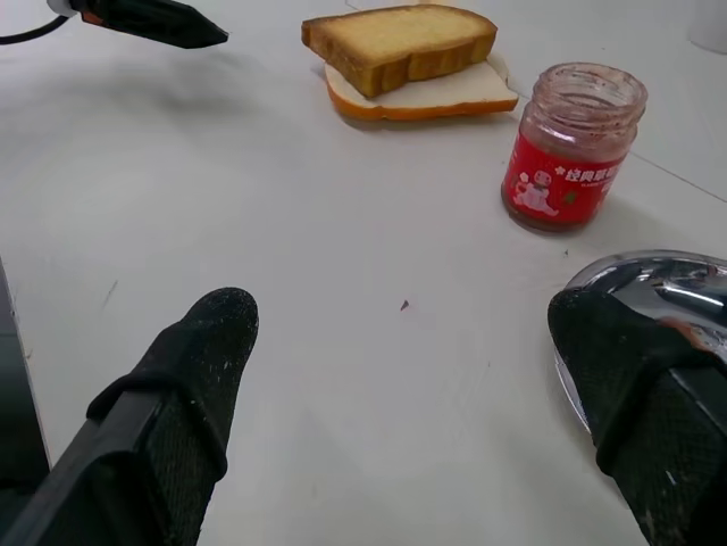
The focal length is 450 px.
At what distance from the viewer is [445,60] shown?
336 millimetres

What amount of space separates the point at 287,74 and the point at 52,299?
267 mm

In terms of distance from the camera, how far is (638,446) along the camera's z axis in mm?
71

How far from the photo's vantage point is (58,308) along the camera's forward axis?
222 millimetres

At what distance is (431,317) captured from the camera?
225 mm

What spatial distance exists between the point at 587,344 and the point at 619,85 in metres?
0.20

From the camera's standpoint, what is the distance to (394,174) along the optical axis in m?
0.30

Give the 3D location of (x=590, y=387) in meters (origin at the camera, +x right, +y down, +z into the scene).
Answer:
(0.044, 0.021, 0.085)

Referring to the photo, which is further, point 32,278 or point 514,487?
point 32,278

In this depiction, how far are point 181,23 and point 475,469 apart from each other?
0.32 m

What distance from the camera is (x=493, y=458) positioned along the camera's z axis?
0.590 feet

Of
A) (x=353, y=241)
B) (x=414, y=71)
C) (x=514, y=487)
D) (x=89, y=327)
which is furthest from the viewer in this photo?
(x=414, y=71)

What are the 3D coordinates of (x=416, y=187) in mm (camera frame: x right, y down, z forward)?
(38, -58, 292)

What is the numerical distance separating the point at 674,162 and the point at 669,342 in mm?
315

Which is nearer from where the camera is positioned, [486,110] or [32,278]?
[32,278]

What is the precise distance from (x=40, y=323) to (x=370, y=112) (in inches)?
9.46

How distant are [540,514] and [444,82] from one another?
295 mm

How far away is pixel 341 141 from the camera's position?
32.4cm

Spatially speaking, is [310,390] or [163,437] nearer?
[163,437]

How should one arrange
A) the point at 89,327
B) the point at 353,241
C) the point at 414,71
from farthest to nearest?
the point at 414,71 → the point at 353,241 → the point at 89,327

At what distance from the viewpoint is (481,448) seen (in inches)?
7.18

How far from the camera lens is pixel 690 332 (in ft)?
0.72

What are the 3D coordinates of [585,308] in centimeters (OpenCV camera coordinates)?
(4.6, 0.6, 9.0)
